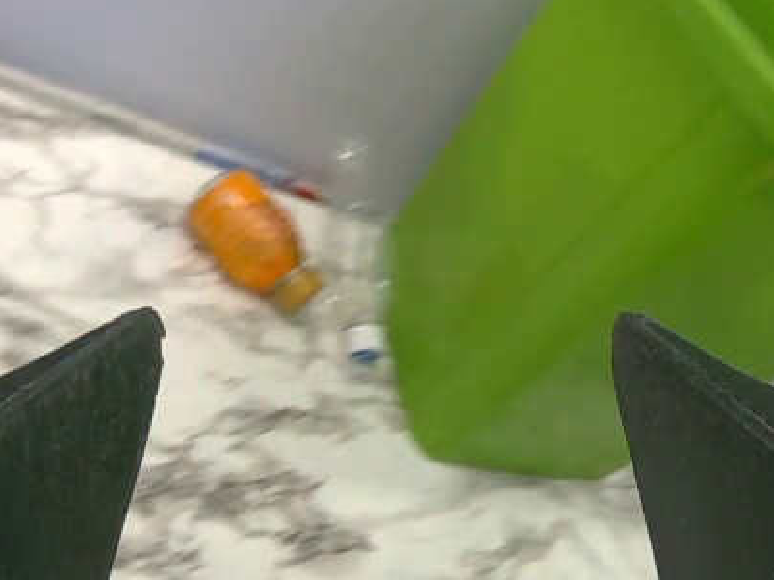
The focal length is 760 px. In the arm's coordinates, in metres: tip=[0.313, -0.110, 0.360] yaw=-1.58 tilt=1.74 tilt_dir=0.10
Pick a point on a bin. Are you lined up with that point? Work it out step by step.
Bin: at (680, 157)
Spot straight below the gripper: below the image
Error right in the image ≈ 0.193 m
Error up in the image ≈ 0.248 m
Image right, in the arm's axes = (cos(yaw), sin(yaw)) = (cos(-1.58), sin(-1.58)) = (-0.009, -1.000)
Image up, in the arm's axes = (-sin(yaw), cos(yaw)) = (1.000, -0.009)
Move = error right × image right + error up × image up = 0.193 × (-0.009, -1.000) + 0.248 × (1.000, -0.009) = (0.246, -0.195) m
Target = tip + move = (0.313, -0.110) + (0.246, -0.195) = (0.559, -0.305) m
Distance to move = √(0.246² + (-0.195)²) = 0.314 m
Lined up (within 0.02 m)? 0.314 ≥ 0.02, so no
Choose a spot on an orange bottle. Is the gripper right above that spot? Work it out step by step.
Orange bottle: at (235, 220)
Spot straight below the gripper: below the image
Error right in the image ≈ 0.021 m
Error up in the image ≈ 0.348 m
Image right, in the arm's axes = (cos(yaw), sin(yaw)) = (cos(-1.58), sin(-1.58)) = (-0.009, -1.000)
Image up, in the arm's axes = (-sin(yaw), cos(yaw)) = (1.000, -0.009)
Move = error right × image right + error up × image up = 0.021 × (-0.009, -1.000) + 0.348 × (1.000, -0.009) = (0.348, -0.024) m
Target = tip + move = (0.313, -0.110) + (0.348, -0.024) = (0.661, -0.134) m
Distance to move = √(0.348² + (-0.024)²) = 0.349 m
Lined up (within 0.02 m)? 0.349 ≥ 0.02, so no
